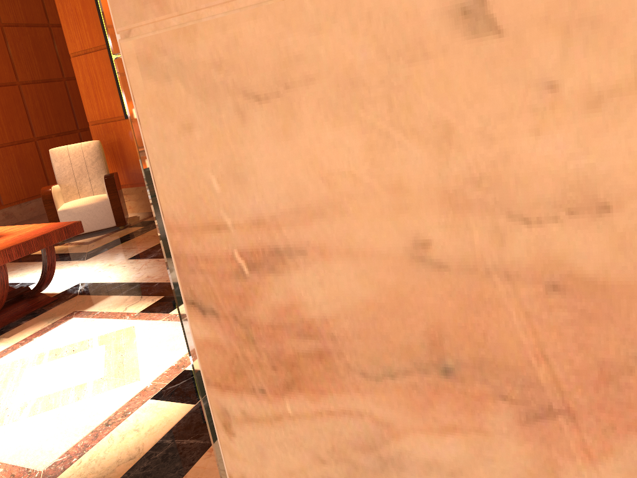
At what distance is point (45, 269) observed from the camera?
3730 mm

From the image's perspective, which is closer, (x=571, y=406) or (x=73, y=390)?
(x=571, y=406)

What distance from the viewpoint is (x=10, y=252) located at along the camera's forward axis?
130 inches

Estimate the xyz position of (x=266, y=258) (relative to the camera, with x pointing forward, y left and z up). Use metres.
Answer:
(0.27, 0.03, -0.01)

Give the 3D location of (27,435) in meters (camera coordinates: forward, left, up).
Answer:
(2.26, 1.18, -0.79)

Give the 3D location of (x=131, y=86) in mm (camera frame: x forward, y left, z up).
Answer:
(276, 95, 77)

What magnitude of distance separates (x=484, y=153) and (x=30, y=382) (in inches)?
118

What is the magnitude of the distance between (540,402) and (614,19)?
155mm

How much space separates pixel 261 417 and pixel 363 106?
182 millimetres

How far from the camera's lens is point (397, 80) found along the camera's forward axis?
22 centimetres

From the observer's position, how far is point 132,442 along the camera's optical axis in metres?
2.08

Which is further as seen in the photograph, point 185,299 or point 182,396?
point 182,396

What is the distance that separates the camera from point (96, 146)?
612 centimetres

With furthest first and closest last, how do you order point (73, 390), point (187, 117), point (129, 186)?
point (129, 186)
point (73, 390)
point (187, 117)

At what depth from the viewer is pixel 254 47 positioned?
0.24m

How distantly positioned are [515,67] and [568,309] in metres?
0.10

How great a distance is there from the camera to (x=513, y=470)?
256 millimetres

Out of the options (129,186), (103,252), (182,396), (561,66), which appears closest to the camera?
(561,66)

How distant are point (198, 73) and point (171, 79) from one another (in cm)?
2

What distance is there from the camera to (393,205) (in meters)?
0.24

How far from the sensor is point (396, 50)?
215 millimetres

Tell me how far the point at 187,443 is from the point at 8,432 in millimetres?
863

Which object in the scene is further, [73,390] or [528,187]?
[73,390]
